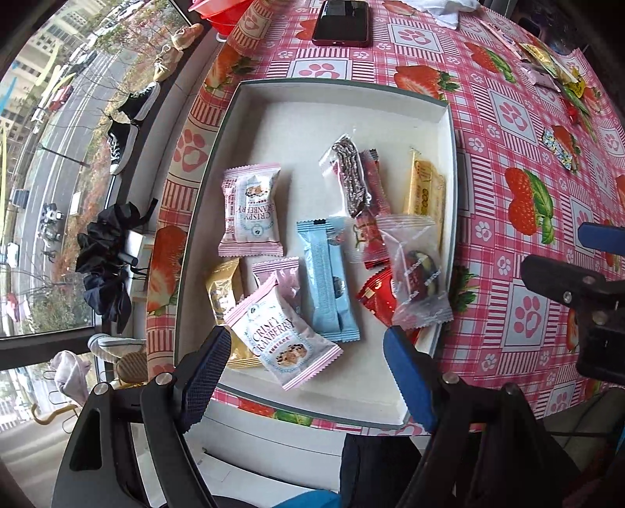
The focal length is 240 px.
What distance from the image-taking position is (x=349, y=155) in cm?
17.0

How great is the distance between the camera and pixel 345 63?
208mm

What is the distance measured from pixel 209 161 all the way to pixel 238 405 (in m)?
0.23

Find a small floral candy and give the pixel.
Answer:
(561, 150)

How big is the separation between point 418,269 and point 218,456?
1.24 meters

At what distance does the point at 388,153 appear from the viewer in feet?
0.64

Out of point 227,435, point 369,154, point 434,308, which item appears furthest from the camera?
point 227,435

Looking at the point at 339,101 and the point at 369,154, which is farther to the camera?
the point at 339,101

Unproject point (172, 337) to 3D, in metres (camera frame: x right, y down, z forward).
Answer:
(-0.138, 0.073, 0.211)

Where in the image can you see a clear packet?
[418,273]

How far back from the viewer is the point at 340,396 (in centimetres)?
19.0

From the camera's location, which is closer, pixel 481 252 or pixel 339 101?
pixel 481 252

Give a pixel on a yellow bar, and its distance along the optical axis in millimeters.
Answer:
(425, 187), 163 millimeters

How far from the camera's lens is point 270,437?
0.78 m

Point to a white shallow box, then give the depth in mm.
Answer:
(344, 99), 195 mm

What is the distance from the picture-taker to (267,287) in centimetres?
17.7

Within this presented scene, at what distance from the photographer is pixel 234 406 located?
0.20 m

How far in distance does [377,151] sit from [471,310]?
0.17 metres

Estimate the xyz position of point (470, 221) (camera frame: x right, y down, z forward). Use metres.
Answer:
(0.148, -0.040, 0.180)

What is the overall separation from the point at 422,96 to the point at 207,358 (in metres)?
0.25

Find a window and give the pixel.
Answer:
(58, 156)

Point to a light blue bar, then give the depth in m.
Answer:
(328, 281), 0.181 m

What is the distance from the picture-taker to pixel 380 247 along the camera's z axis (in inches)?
6.59
